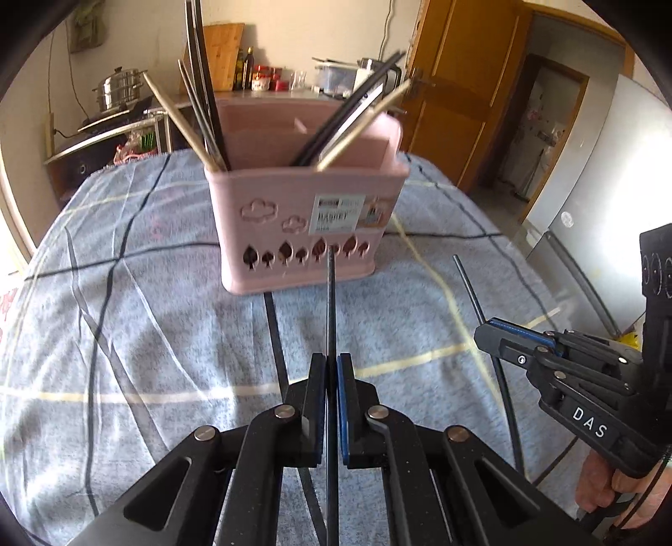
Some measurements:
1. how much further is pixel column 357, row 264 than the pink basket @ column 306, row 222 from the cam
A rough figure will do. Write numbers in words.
six centimetres
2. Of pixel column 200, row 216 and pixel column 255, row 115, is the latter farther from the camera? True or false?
false
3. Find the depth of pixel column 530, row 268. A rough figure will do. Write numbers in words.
thirty-one centimetres
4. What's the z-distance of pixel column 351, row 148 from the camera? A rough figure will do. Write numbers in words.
nineteen centimetres
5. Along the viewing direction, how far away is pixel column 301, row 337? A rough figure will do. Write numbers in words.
nineteen centimetres
